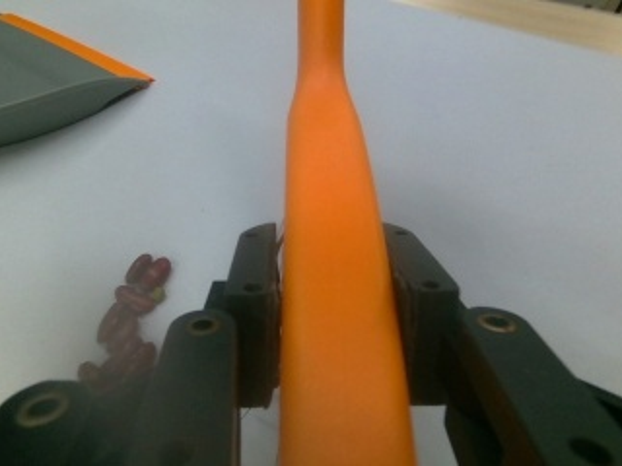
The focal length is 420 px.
- Would the spot at column 284, row 358 be farther from the viewpoint than the spot at column 537, row 317? Reply YES or NO.
- NO.
- Is the spot at column 514, row 249 less than 7 centimetres from the camera? Reply YES or NO.
- NO.
- What depth does the camera see the spot at column 26, row 119 at? No need to be exact. Don't use digits.
- Twenty-two centimetres.
- For this image, determine the depth of the spot at column 418, row 319. No need to be exact. Don't use digits.
- Eight centimetres.
- Along the viewing direction, how far away is the spot at column 47, row 133? No need to be exact. Don't use digits.
- Twenty-three centimetres.
- Any idea how far the spot at column 603, row 313 is from the spot at column 47, row 133? No need to be exact. Don't use digits.
- Twenty-eight centimetres.
- Range to the spot at column 603, row 313? No need to be exact. Don't use digits.
- Sixteen centimetres.
- Measure the straight-line distance from the spot at column 418, row 319 to the spot at column 537, row 317. No need to be exact. Don't use digits.
- Ten centimetres.
